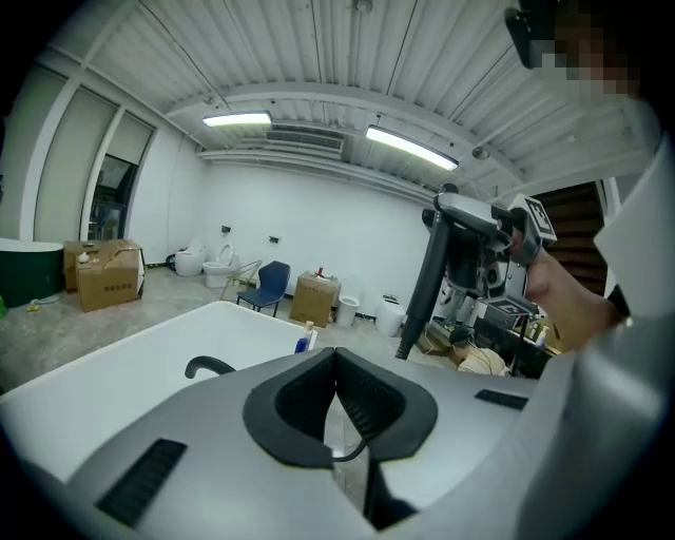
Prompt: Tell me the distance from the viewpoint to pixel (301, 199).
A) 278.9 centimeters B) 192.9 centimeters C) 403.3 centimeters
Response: A

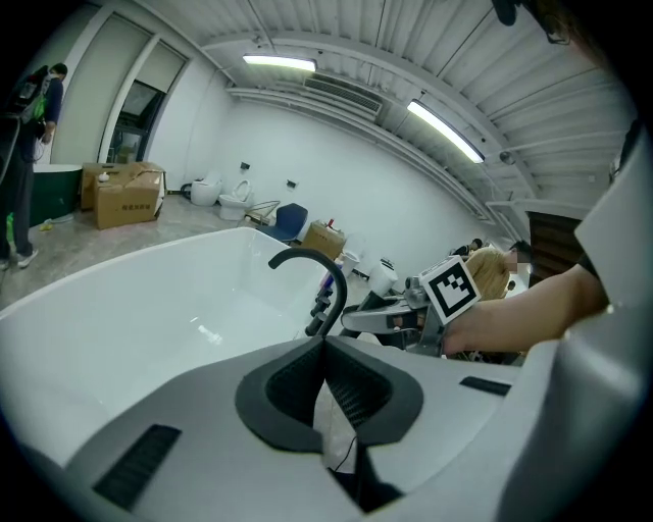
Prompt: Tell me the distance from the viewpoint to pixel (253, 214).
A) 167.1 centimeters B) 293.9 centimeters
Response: B

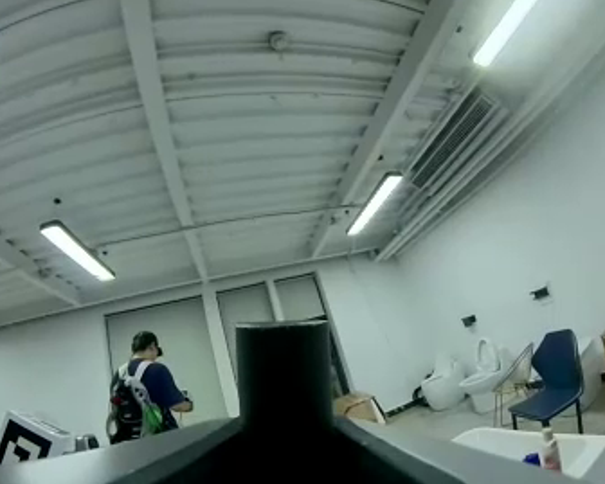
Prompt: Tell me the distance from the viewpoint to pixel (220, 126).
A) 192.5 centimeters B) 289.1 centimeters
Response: A

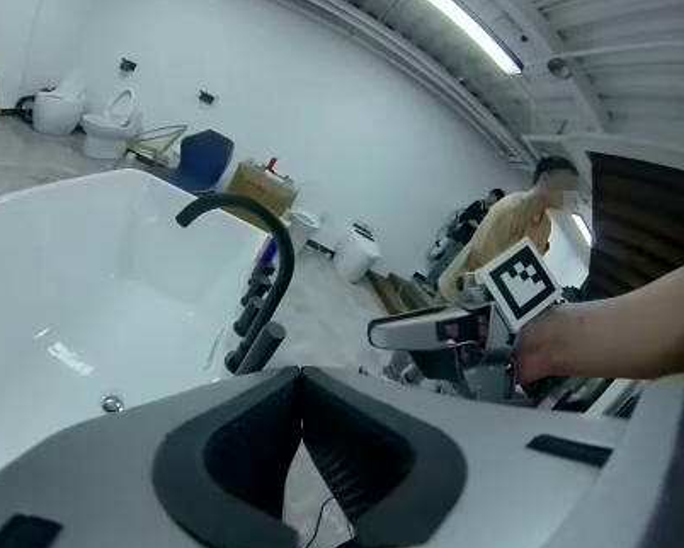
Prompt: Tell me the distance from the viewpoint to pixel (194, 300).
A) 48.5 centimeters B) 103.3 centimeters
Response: B

